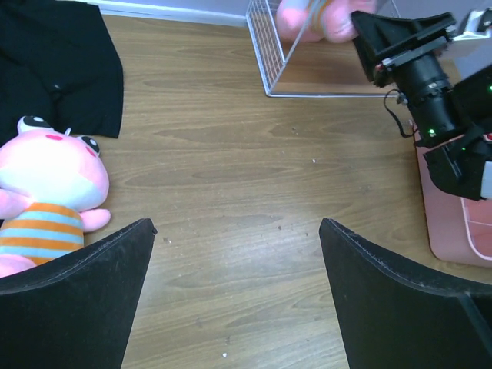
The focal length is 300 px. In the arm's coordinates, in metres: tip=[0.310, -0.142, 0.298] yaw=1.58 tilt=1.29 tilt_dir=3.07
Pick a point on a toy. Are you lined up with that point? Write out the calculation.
Toy: pixel (54, 174)
Going straight down, the gripper lands at: (183, 282)
Error right in the image ≈ -0.152 m
Error up in the image ≈ 0.096 m
Image right, in the arm's axes = (cos(yaw), sin(yaw)) = (cos(1.58), sin(1.58)) = (-0.009, 1.000)
Image up, in the arm's axes = (-sin(yaw), cos(yaw)) = (-1.000, -0.009)
Move = error right × image right + error up × image up = -0.152 × (-0.009, 1.000) + 0.096 × (-1.000, -0.009) = (-0.095, -0.153) m
Goal = tip + move = (0.310, -0.142) + (-0.095, -0.153) = (0.215, -0.295) m
Distance to move = √((-0.095)² + (-0.153)²) = 0.180 m
Lined up (within 0.02 m)? 0.180 ≥ 0.02, so no
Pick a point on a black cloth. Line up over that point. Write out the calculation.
Black cloth: pixel (62, 69)
Going straight down, the gripper lands at: (183, 282)
Error right in the image ≈ -0.202 m
Error up in the image ≈ 0.291 m
Image right, in the arm's axes = (cos(yaw), sin(yaw)) = (cos(1.58), sin(1.58)) = (-0.009, 1.000)
Image up, in the arm's axes = (-sin(yaw), cos(yaw)) = (-1.000, -0.009)
Move = error right × image right + error up × image up = -0.202 × (-0.009, 1.000) + 0.291 × (-1.000, -0.009) = (-0.289, -0.205) m
Goal = tip + move = (0.310, -0.142) + (-0.289, -0.205) = (0.021, -0.347) m
Distance to move = √((-0.289)² + (-0.205)²) = 0.354 m
Already lined up (within 0.02 m)? 0.354 ≥ 0.02, so no
